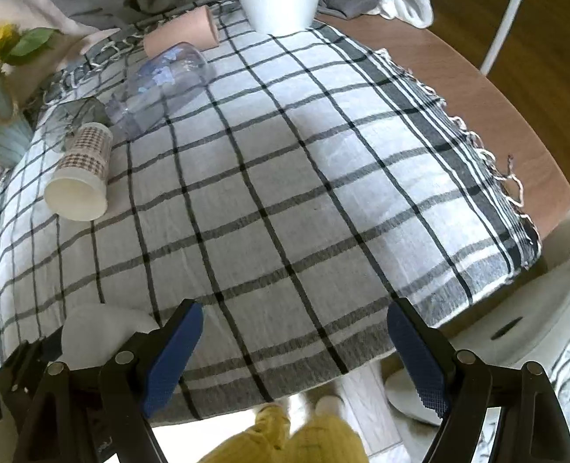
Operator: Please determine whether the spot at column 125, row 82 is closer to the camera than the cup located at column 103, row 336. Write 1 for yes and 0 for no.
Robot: 0
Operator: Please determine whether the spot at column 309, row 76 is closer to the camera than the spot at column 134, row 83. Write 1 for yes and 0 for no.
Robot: 0
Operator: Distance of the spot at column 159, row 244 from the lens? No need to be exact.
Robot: ~22 cm
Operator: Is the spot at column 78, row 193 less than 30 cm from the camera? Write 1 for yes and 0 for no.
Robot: 1
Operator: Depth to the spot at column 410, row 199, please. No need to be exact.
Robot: ~22 cm
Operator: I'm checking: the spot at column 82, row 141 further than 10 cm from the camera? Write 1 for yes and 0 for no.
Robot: 1
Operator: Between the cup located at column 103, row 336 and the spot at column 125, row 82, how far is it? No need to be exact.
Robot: ~26 cm
